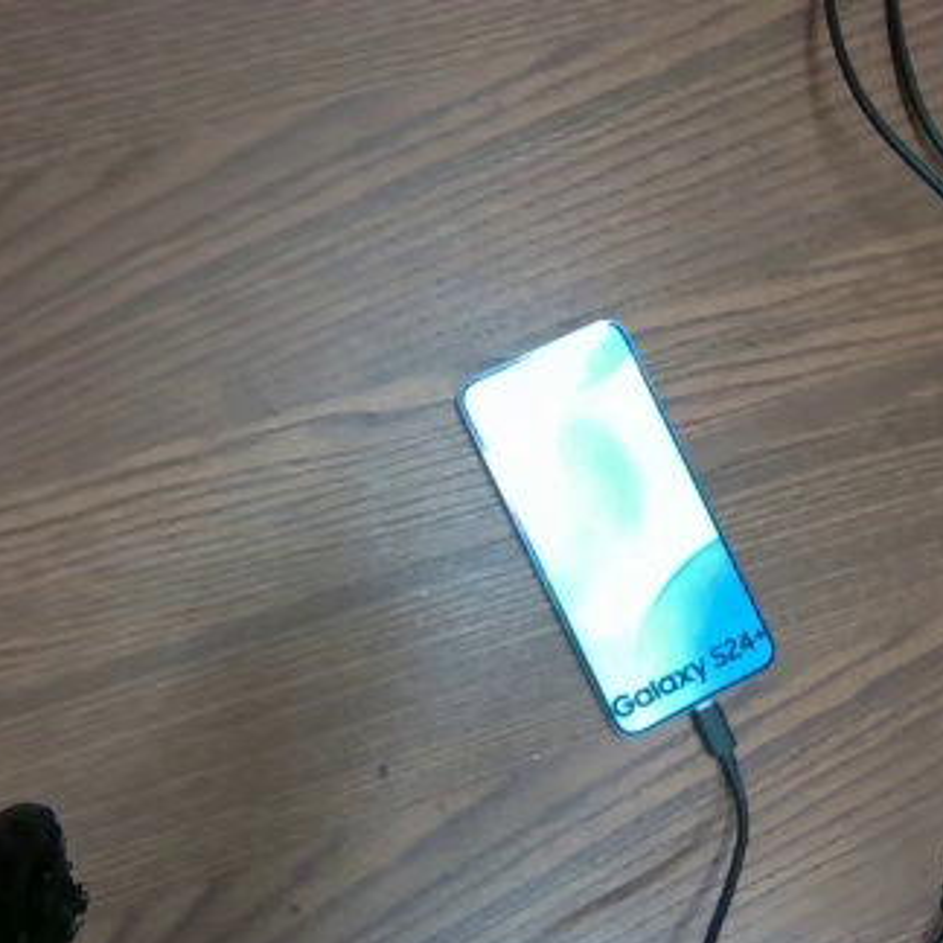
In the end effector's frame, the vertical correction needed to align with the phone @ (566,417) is 5.8cm down.
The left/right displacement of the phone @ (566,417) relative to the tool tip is 1.4cm right.
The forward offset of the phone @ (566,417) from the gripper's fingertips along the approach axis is 29.3cm.
